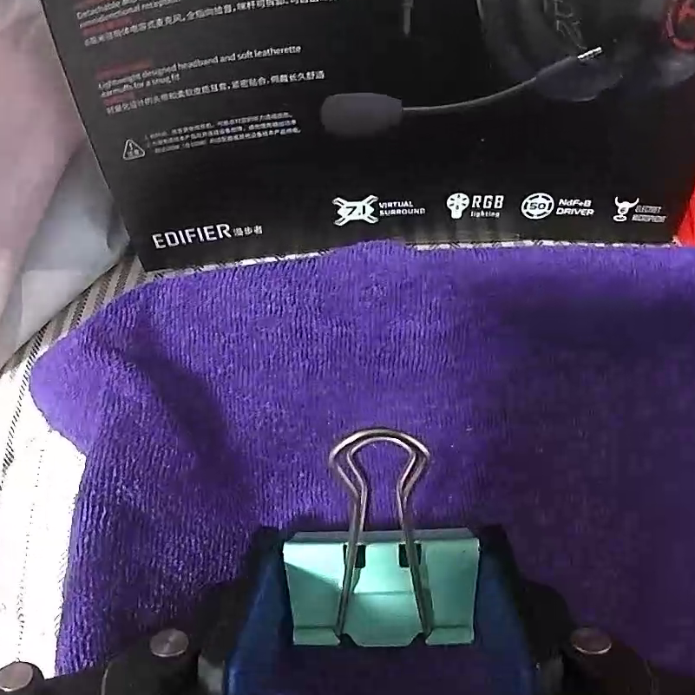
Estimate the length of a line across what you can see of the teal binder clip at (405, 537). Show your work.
True size ≈ 3.9 cm
Edges: (291, 537), (475, 537)
Apparent size = 475 − 291 = 184 px
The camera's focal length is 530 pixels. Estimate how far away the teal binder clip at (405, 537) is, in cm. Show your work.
Depth = focal length × true size ÷ apparent size = 530 × 3.9 ÷ 184 = 11.2 cm
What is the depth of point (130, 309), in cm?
12.4
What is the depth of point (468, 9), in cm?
10.9
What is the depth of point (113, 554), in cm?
9.7
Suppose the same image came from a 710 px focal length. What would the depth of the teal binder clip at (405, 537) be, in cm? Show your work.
Depth = focal length × true size ÷ apparent size = 710 × 3.9 ÷ 184 = 15.0 cm
